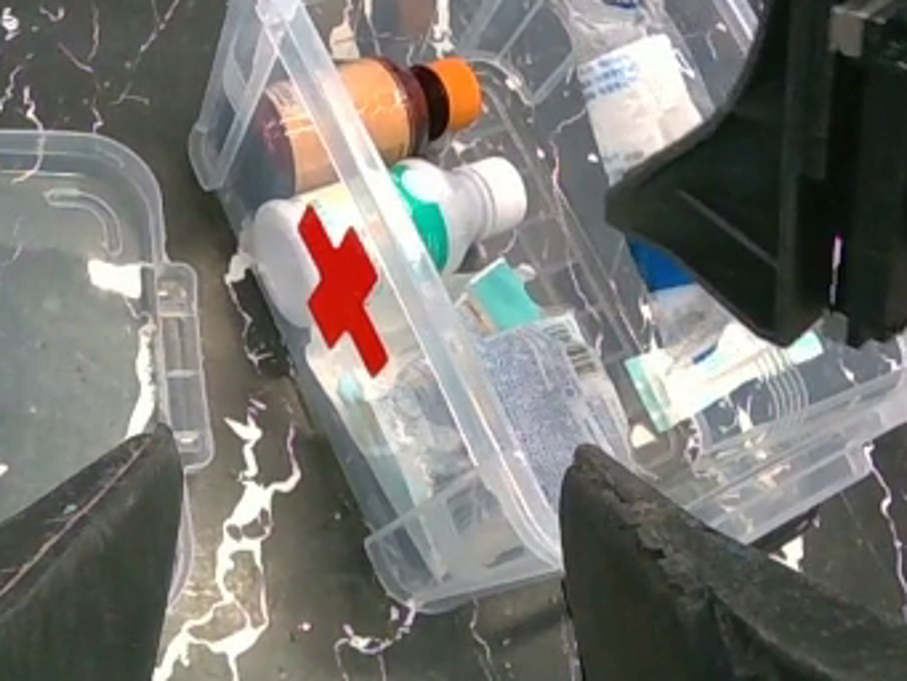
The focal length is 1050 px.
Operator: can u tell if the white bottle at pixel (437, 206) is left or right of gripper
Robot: right
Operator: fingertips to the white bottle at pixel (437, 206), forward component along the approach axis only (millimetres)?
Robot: 193 mm
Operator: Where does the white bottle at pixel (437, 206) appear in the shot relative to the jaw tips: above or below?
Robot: above
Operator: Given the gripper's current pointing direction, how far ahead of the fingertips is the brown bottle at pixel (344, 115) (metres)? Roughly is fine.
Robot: 0.14 m
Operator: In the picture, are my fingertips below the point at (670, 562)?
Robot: no
